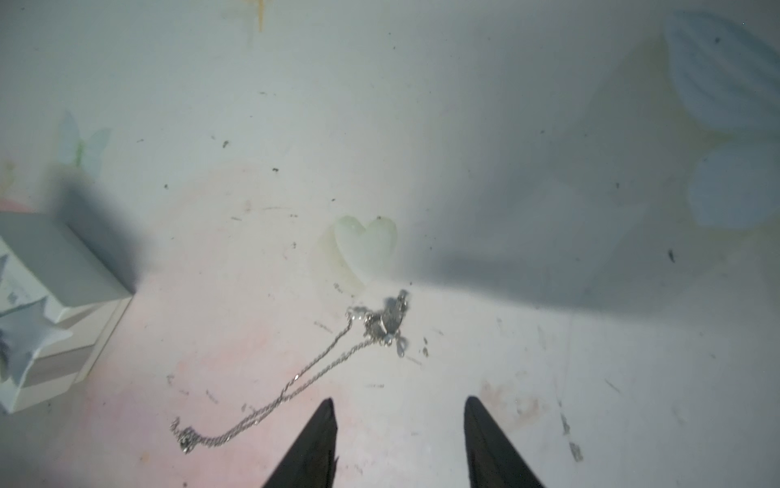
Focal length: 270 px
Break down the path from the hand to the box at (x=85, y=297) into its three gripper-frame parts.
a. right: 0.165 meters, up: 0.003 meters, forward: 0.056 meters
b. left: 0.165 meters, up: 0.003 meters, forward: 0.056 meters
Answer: b. left: 0.165 meters, up: 0.003 meters, forward: 0.056 meters
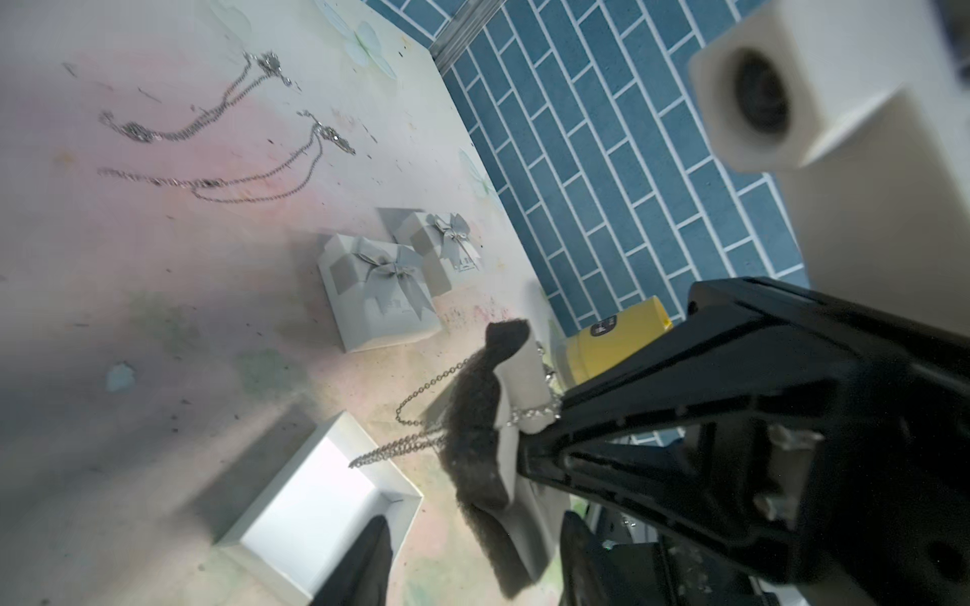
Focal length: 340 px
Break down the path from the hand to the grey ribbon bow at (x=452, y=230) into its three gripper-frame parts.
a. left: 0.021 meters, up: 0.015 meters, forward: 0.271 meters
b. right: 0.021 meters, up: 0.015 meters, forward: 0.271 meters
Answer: a. left: 0.021 meters, up: 0.015 meters, forward: 0.271 meters
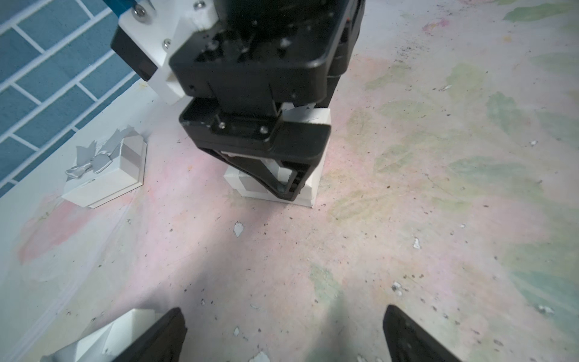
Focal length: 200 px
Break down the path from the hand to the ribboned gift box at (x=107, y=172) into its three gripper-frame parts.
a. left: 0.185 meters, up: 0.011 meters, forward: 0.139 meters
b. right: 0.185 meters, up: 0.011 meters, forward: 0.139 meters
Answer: a. left: 0.185 meters, up: 0.011 meters, forward: 0.139 meters
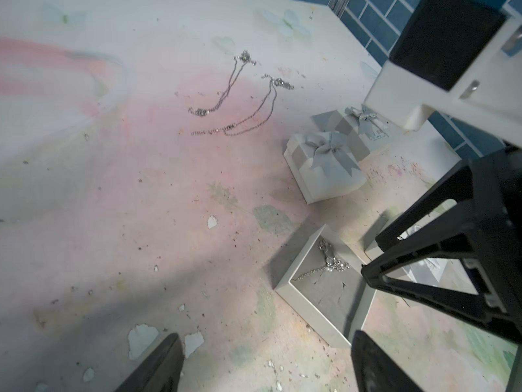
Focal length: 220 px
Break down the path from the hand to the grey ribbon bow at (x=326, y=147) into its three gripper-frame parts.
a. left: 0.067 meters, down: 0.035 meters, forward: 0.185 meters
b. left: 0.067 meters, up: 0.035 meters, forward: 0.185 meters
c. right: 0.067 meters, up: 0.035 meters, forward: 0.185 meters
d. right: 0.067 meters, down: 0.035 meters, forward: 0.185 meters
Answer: c. right: 0.067 meters, up: 0.035 meters, forward: 0.185 meters
